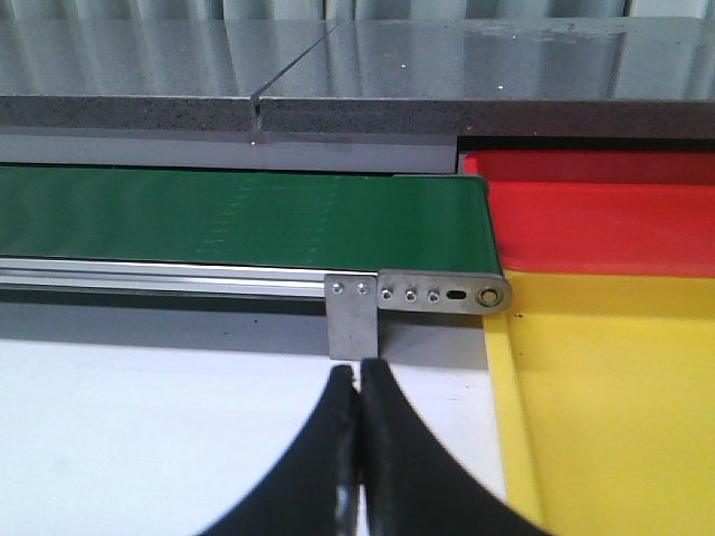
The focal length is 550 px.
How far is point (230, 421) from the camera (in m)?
0.33
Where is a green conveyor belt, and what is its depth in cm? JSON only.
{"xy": [247, 218], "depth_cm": 40.6}
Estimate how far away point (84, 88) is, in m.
0.65
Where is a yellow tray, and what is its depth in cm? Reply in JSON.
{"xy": [601, 360], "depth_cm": 36.1}
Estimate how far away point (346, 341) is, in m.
0.36
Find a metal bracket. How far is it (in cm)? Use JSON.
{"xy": [351, 295], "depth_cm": 34.5}
